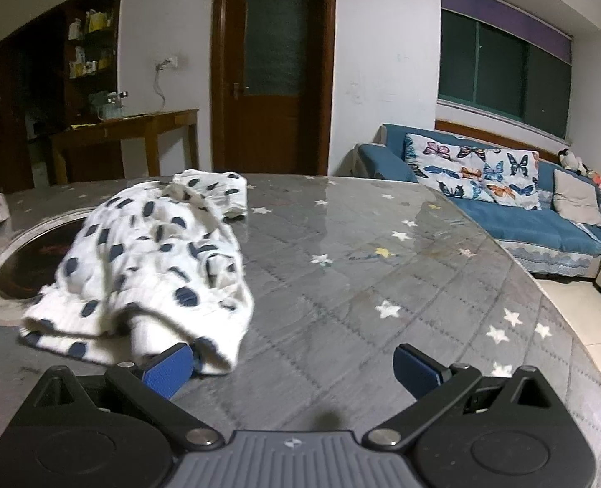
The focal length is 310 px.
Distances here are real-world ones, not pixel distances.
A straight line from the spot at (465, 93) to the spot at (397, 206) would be 283.2cm long.
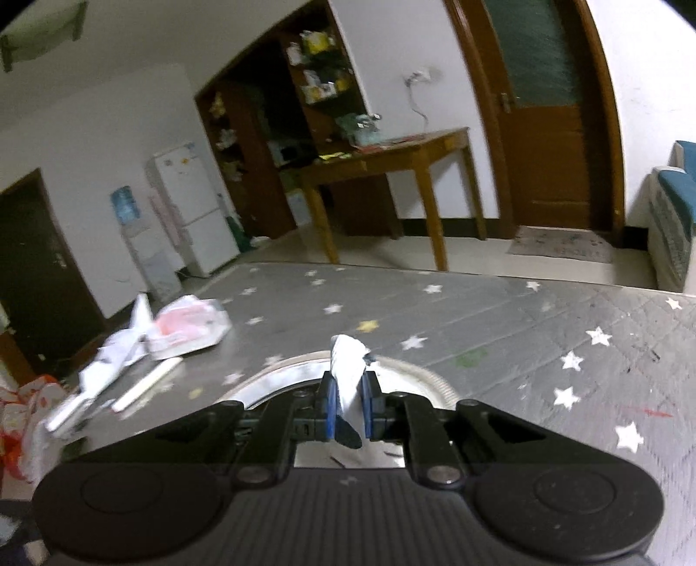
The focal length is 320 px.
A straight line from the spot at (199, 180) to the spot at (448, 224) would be 239.5cm long.
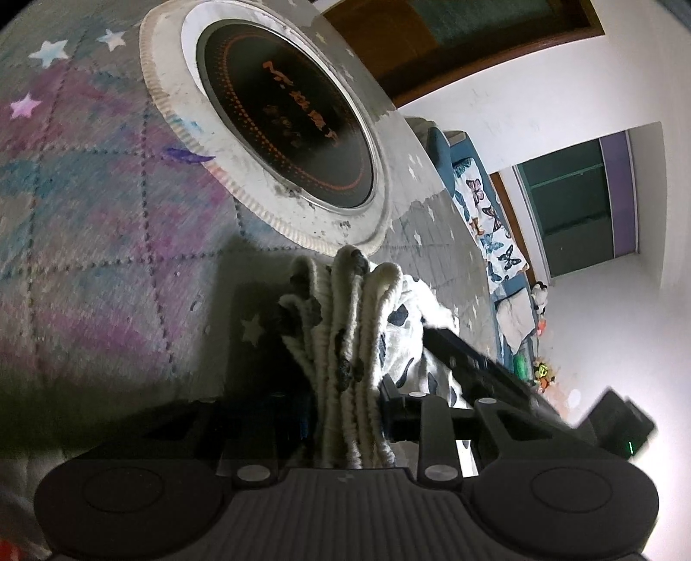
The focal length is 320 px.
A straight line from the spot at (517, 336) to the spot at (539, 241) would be 104.5cm long.
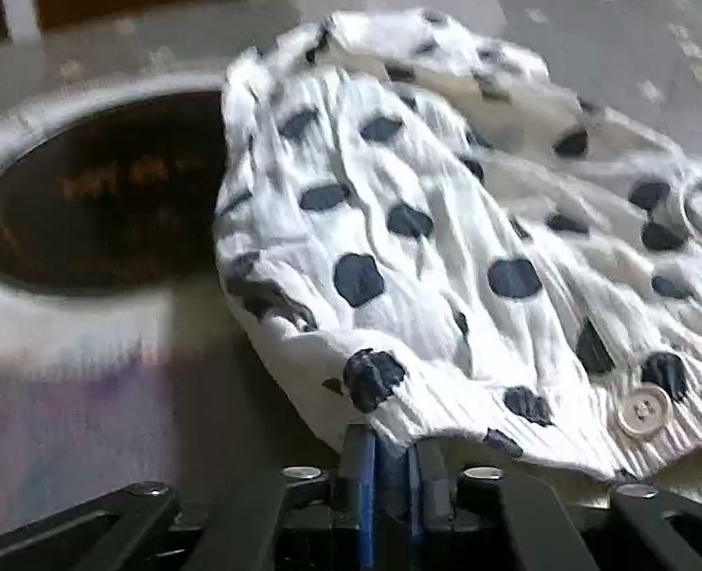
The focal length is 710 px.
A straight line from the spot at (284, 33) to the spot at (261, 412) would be 40.6cm long.
